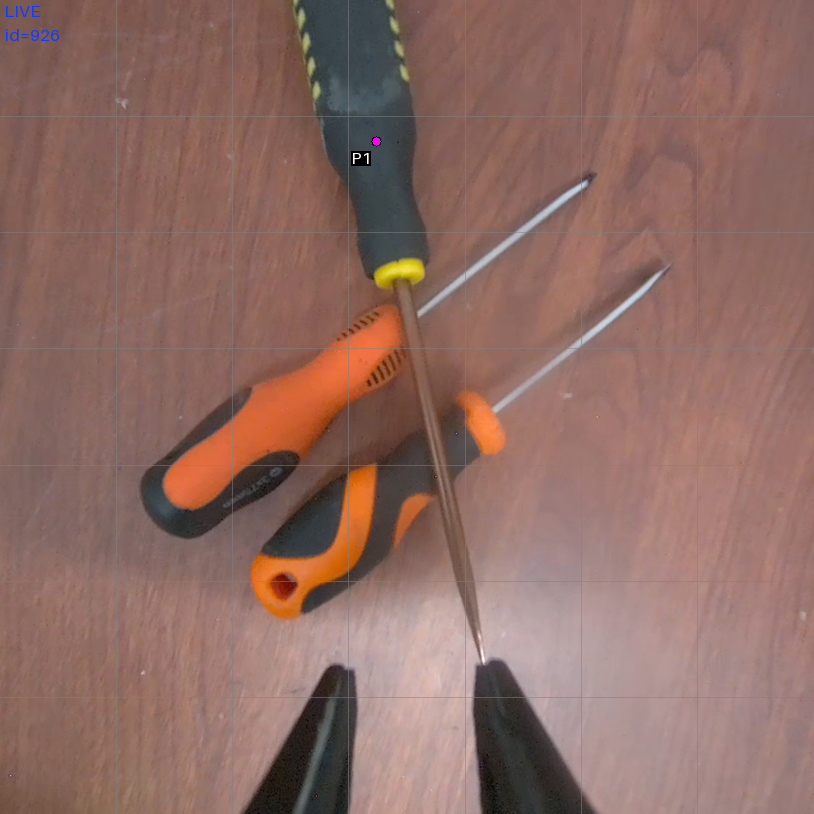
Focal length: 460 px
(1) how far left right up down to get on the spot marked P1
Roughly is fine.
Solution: 10 mm to the left, 94 mm up
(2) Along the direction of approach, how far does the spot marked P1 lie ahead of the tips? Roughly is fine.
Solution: 65 mm
